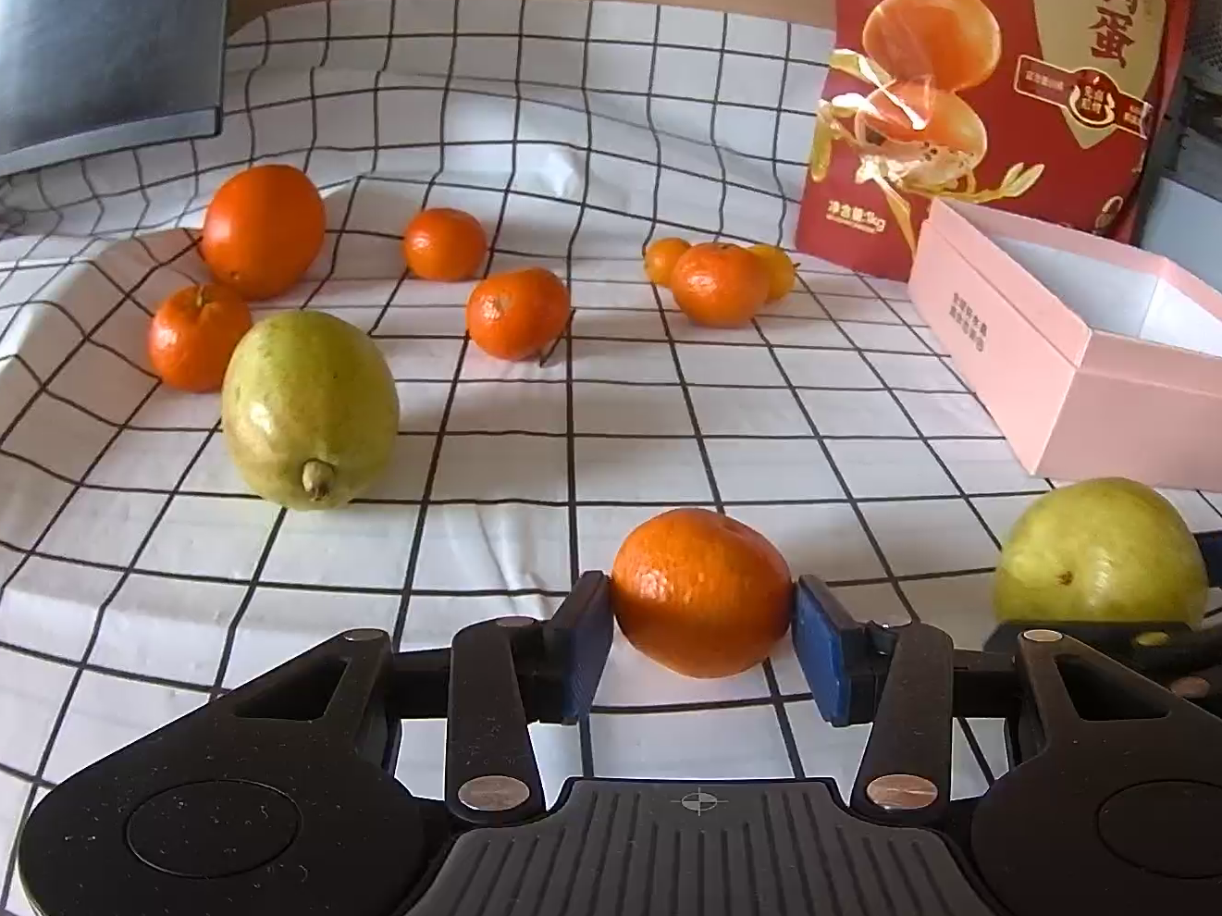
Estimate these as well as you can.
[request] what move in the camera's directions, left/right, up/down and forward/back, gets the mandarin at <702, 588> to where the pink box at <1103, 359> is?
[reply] Right: 15.6 cm / up: 5.6 cm / forward: 10.3 cm
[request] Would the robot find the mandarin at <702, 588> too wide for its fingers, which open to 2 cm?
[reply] Yes
